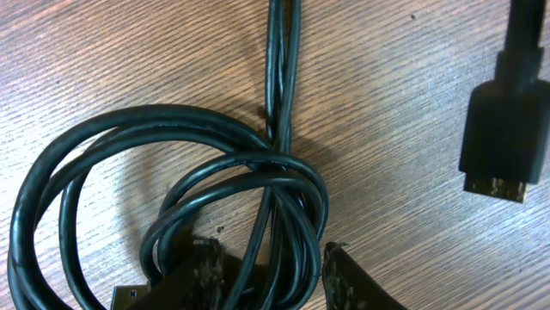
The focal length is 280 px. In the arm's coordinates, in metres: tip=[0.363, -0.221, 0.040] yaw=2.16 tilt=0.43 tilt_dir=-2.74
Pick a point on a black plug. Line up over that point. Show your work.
Black plug: at (497, 141)
Where the gripper would land: (266, 225)
Gap right in the image ≈ 0.045 m
Gap up in the image ≈ 0.038 m
Image right, in the arm's axes = (cos(yaw), sin(yaw)) = (cos(2.16), sin(2.16)) = (-0.556, 0.831)
Image up, in the arm's axes = (-sin(yaw), cos(yaw)) = (-0.831, -0.556)
Move = gap right · image right + gap up · image up = 0.045 · (-0.556, 0.831) + 0.038 · (-0.831, -0.556) = (-0.057, 0.016) m
New position = tip + move = (0.363, -0.221) + (-0.057, 0.016) = (0.306, -0.205) m
Length of the move = √((-0.057)² + 0.016²) = 0.059 m
Lined up to begin with (within 0.02 m)? 0.059 ≥ 0.02, so no
